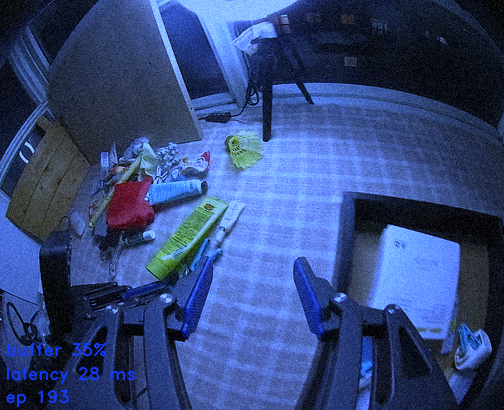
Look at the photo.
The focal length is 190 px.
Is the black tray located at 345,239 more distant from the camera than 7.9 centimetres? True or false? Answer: True
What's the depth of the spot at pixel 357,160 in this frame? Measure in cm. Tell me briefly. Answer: I'd say 28.3 centimetres.
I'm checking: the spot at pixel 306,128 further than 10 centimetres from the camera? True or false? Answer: True
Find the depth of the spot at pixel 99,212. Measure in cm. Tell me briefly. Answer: Estimated at 35.5 centimetres.
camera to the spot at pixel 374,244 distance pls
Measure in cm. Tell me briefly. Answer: It's 21.5 centimetres away.
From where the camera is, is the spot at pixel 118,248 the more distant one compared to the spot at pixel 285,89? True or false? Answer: False
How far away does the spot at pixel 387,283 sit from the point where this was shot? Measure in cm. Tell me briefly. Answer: Its depth is about 15.8 centimetres.
